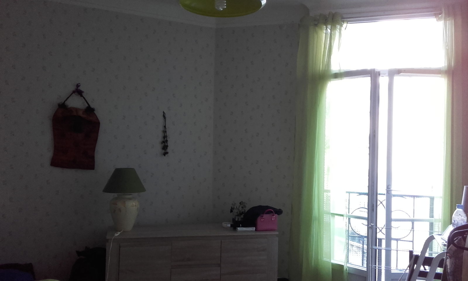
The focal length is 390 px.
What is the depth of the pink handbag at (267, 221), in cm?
339.5
